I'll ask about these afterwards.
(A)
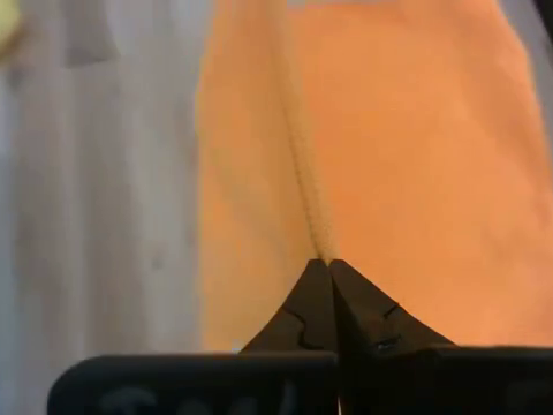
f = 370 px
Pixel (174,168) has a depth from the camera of 258mm.
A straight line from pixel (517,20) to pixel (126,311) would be 346mm long.
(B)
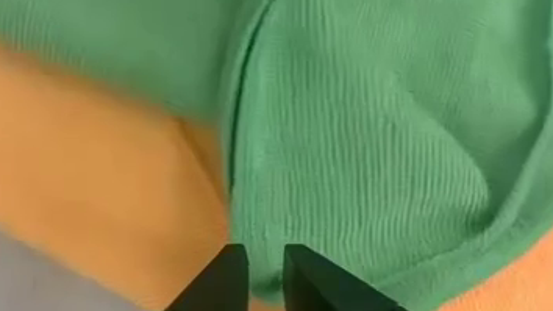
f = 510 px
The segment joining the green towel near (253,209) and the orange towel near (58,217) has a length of 55mm.
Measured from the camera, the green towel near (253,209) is 131mm away.
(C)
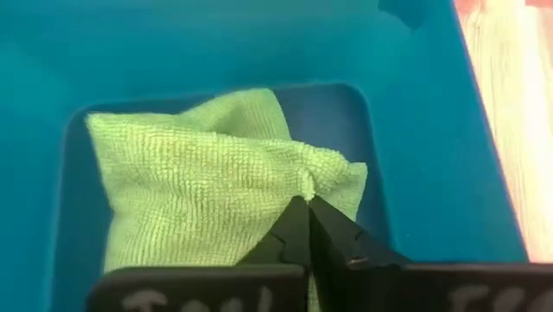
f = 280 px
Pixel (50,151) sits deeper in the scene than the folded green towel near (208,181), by 37mm.
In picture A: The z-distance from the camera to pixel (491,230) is 232mm.
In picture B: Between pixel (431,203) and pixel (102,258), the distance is 93mm.
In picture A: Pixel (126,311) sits 235mm from the camera.
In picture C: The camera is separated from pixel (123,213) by 113mm.
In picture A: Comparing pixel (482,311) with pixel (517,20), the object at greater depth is pixel (517,20).
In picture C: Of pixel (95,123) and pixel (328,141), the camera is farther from pixel (328,141).
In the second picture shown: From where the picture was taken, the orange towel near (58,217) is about 136mm away.
